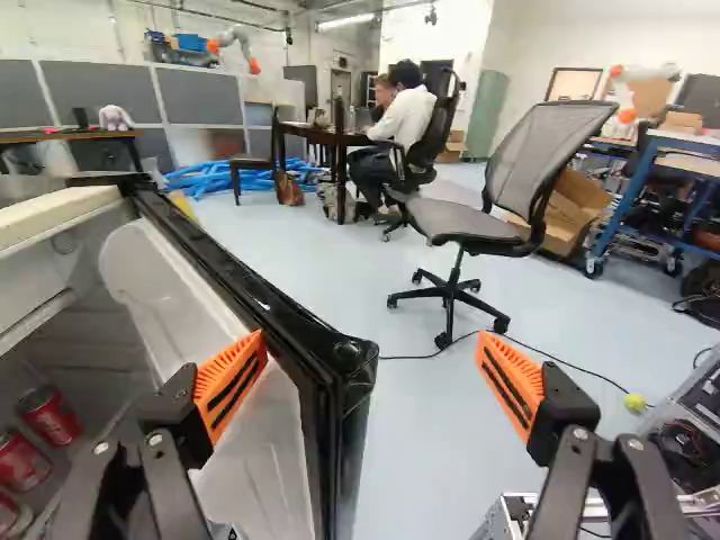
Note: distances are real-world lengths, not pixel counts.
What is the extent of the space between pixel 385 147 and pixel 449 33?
543.5 cm

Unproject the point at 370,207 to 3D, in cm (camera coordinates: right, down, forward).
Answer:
(-0.2, -71.3, 265.8)

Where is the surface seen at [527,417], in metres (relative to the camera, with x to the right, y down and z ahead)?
(0.072, 0.064, 0.123)

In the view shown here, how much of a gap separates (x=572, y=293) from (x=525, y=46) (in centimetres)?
621.1

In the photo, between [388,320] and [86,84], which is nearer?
[388,320]

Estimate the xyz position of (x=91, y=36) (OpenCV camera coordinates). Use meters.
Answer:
(-4.950, -4.312, 4.448)

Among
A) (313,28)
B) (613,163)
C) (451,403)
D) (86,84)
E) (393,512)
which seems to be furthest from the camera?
(313,28)

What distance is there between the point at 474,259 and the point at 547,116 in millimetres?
1132

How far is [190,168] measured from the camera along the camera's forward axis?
3017 millimetres

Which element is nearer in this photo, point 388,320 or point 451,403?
point 451,403

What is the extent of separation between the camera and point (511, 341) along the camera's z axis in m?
1.373

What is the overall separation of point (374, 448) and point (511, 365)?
0.904m

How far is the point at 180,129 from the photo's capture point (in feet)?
9.540

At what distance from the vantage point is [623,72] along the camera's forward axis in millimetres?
3589

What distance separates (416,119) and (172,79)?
2650 millimetres

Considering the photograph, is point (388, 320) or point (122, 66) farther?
point (122, 66)

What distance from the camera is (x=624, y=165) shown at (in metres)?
3.135

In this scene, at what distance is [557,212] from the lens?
217.5 cm

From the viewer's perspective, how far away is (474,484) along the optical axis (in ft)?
2.682

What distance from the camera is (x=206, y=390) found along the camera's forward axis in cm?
12.4

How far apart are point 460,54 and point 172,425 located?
7.439 m

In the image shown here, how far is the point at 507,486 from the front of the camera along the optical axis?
81.7 cm

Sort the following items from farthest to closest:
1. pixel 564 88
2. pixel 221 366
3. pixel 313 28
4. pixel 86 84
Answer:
pixel 313 28
pixel 564 88
pixel 86 84
pixel 221 366
